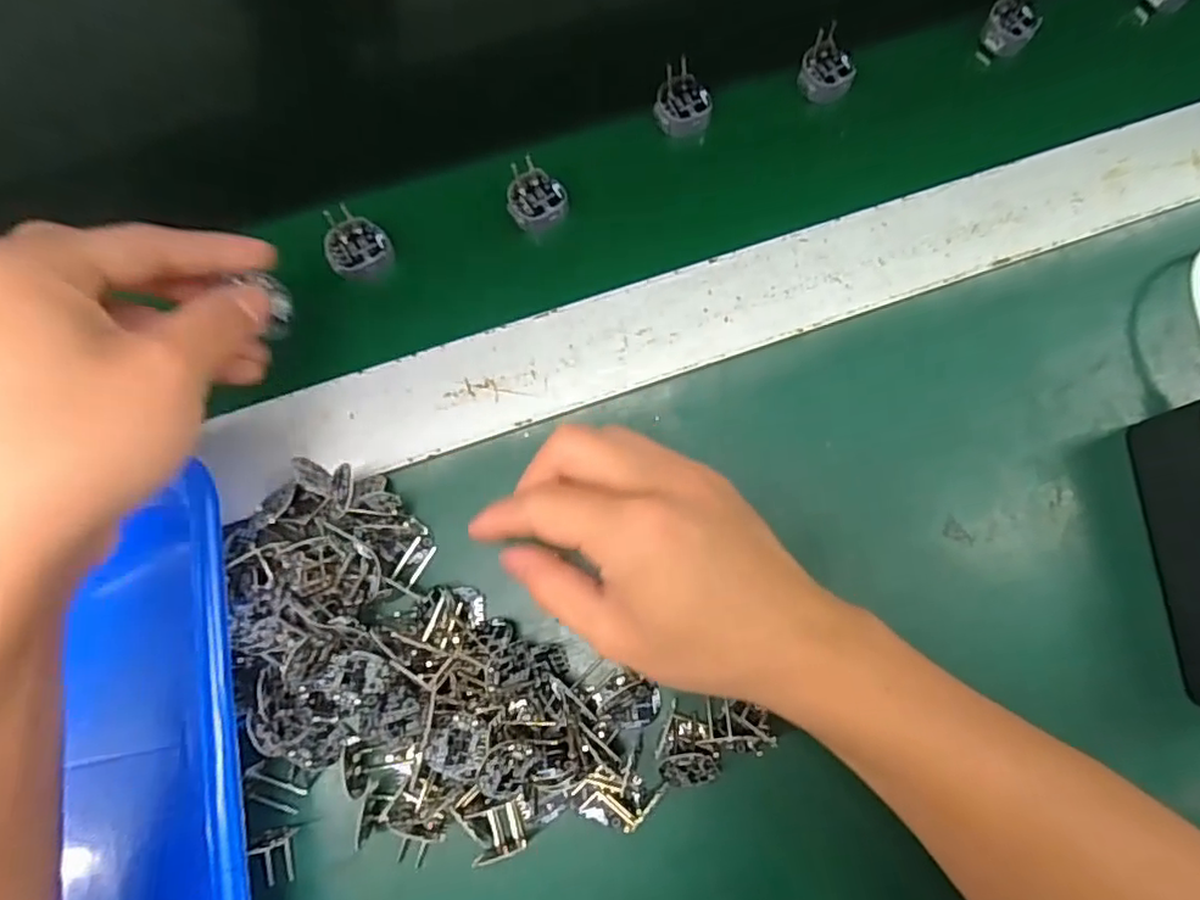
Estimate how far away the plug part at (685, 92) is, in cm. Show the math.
Endpoints: (683, 55), (683, 138)
True span: about 4.2 cm
Span in pixels = 138 - 55 = 83 px
Focal length: about 680 px
Distance = focal length * true span / span in pixels = 680 * 4.2 / 83 = 34.4 cm
